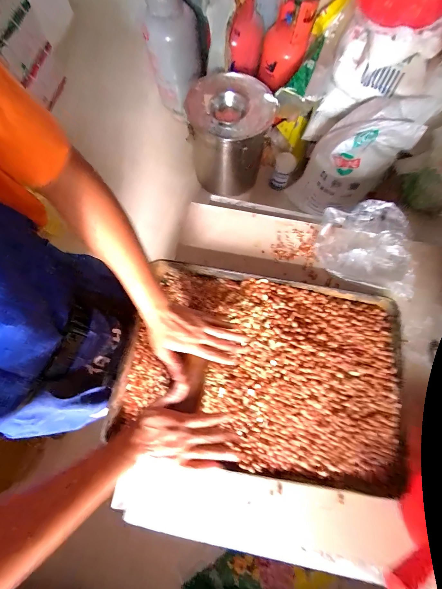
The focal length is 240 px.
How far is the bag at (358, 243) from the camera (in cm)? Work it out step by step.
Edges: (369, 199), (369, 286)
True size: about 22.1 cm
Size in the image = 286 - 199 = 87 px
Depth = focal length * true size / size in the image = 240 * 22.1 / 87 = 61.0 cm
